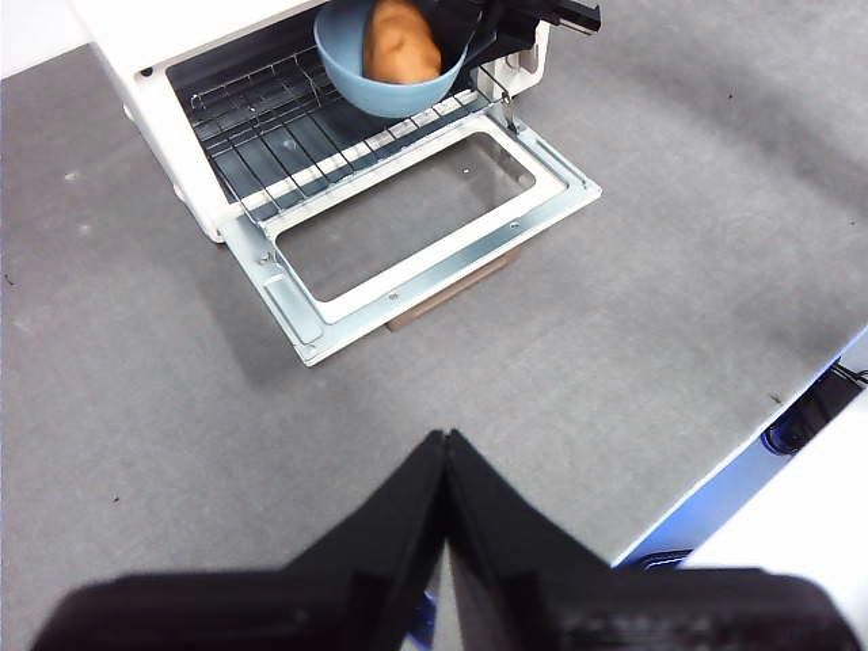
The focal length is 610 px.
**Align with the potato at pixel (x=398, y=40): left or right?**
left

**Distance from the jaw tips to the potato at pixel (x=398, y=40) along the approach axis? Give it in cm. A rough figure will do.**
42

